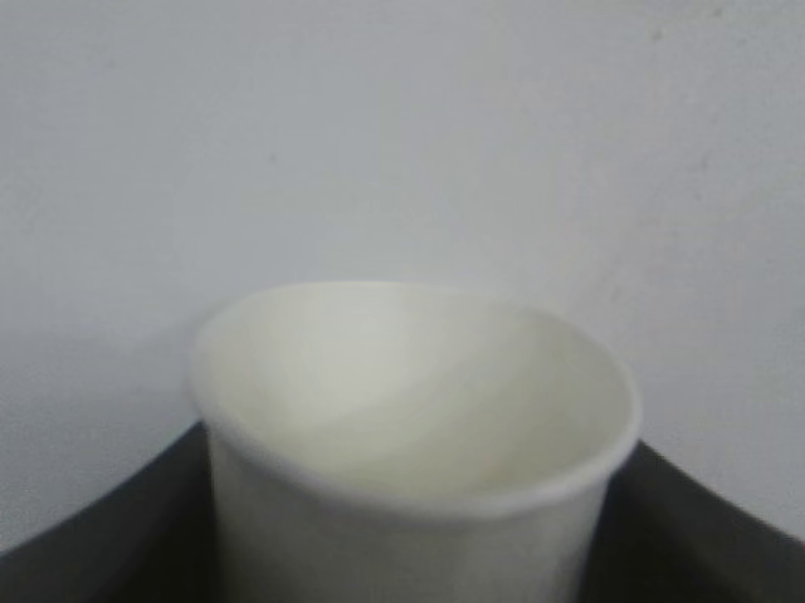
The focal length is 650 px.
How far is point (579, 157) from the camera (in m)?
0.111
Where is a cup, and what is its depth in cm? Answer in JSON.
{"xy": [425, 411], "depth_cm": 12.2}
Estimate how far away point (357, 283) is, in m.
0.124
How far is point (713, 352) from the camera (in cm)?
10.9
